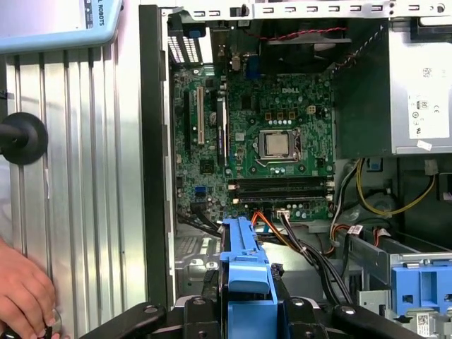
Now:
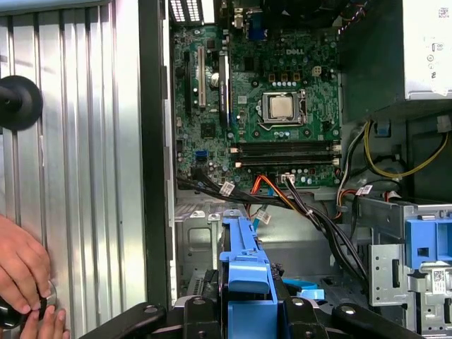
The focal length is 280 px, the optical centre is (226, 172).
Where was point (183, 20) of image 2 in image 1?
[182, 61]
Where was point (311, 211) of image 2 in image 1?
[304, 248]
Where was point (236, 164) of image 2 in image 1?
[234, 201]
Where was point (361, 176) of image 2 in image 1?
[354, 210]
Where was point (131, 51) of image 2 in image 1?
[132, 88]
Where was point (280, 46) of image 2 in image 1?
[276, 86]
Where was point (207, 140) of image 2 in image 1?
[206, 175]
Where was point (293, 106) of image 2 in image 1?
[288, 143]
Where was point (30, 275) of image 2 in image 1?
[37, 304]
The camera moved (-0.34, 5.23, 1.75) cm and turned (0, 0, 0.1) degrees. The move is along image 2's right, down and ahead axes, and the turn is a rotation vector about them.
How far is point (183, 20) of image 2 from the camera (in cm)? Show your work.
In image 1: (182, 61)
Lens distortion: small
Corrected for the turn = (182, 61) rotated by (0, 0, -0.1) degrees = (182, 61)
Parallax in y = 61 − 20 = 41 px
Pixels from centre = 61 − 172 = -111 px
Depth = (focal length × move down − pixels from centre × move ahead) ÷ parallax = (280 × 5.23 − (-111) × 1.75) ÷ 41 = (1464.4 − (-194.25)) ÷ 41 = 1658.65 ÷ 41 = 40.5 cm
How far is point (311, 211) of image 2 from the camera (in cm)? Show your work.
In image 1: (304, 248)
Lens distortion: small
Corrected for the turn = (304, 248) rotated by (0, 0, -0.1) degrees = (304, 248)
Parallax in y = 248 − 211 = 37 px
Pixels from centre = 248 − 172 = 76 px
Depth = (focal length × move down − pixels from centre × move ahead) ÷ parallax = (280 × 5.23 − 76 × 1.75) ÷ 37 = (1464.4 − 133) ÷ 37 = 1331.4 ÷ 37 = 36.0 cm
